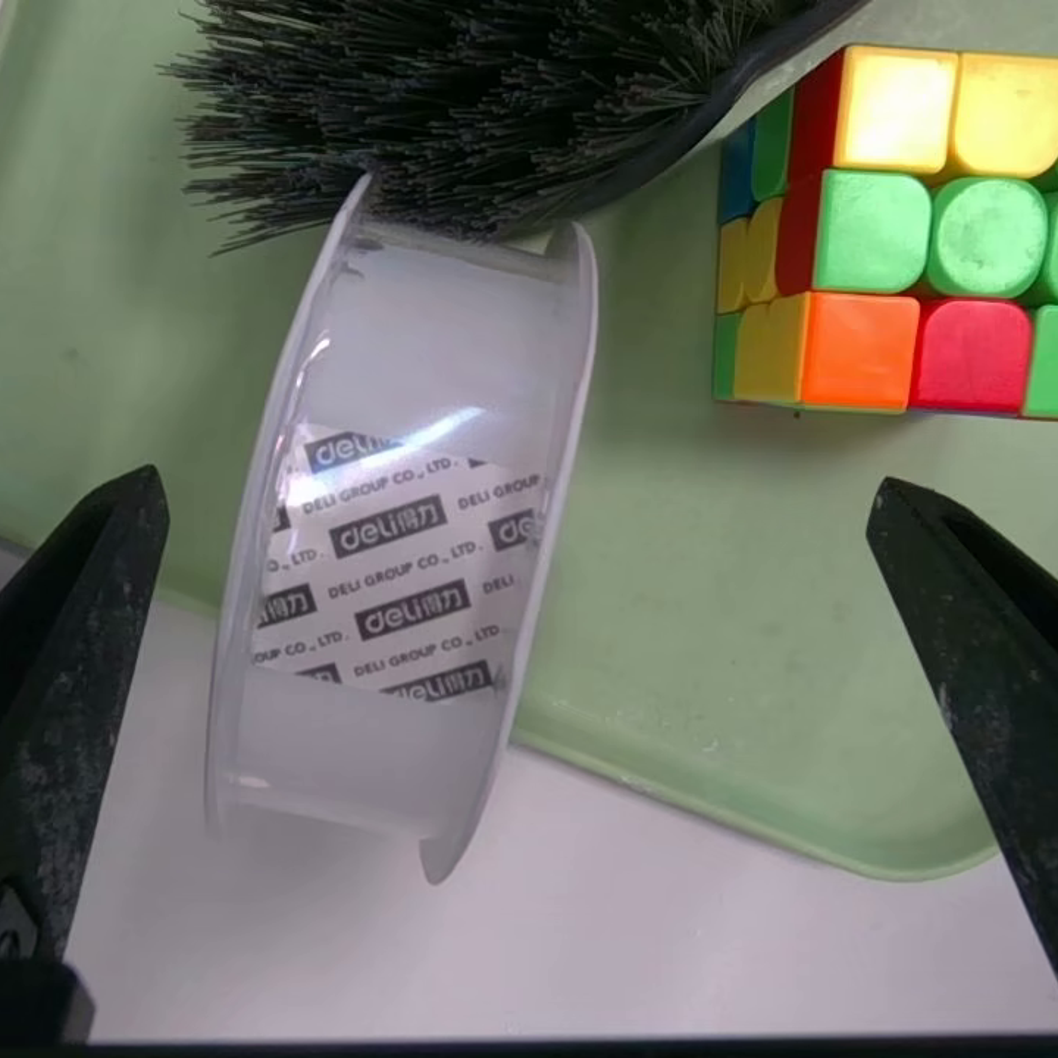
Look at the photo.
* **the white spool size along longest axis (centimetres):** 8.2
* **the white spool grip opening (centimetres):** 3.6
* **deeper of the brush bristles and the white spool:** brush bristles
